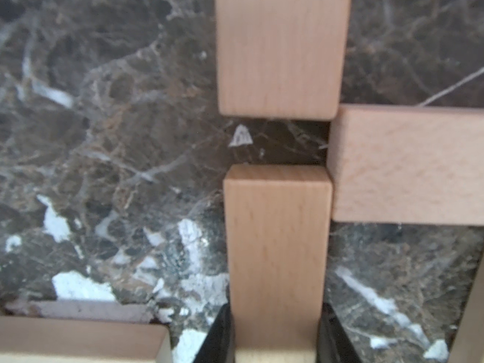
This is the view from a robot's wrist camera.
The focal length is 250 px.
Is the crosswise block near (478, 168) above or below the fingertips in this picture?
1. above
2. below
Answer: 1
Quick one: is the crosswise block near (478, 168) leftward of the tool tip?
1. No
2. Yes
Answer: 1
